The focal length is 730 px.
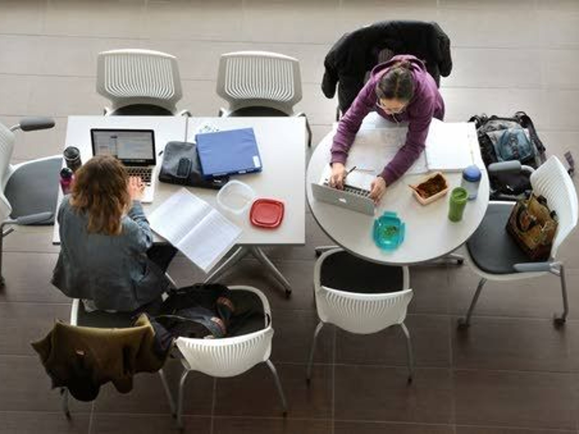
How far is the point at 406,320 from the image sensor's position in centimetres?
406

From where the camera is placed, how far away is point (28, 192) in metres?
3.86

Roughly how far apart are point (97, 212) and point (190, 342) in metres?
0.67

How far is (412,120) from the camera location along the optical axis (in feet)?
11.5

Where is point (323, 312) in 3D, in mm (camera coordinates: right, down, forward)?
(164, 455, 3484)

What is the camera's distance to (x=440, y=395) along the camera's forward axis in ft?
12.5

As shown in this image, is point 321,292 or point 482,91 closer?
point 321,292

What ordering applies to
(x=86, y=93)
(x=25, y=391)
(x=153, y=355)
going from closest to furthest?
(x=153, y=355), (x=25, y=391), (x=86, y=93)

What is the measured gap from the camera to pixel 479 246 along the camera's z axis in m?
3.69

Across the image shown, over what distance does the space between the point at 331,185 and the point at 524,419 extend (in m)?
1.58

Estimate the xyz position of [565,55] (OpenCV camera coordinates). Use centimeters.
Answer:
(185, -109, 490)

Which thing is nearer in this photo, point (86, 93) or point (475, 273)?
point (475, 273)

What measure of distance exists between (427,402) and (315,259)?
1.02 metres

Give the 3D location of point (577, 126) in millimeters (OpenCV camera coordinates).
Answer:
(1835, -574, 4652)

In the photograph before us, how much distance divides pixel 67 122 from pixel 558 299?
294cm

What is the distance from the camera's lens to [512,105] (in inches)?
186

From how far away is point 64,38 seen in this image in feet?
16.3

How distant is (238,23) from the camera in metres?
5.01

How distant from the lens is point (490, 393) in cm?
382

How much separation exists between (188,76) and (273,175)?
156 cm

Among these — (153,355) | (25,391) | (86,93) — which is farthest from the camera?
(86,93)

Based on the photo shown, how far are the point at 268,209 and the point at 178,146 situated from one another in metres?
0.57

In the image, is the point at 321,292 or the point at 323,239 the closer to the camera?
the point at 321,292
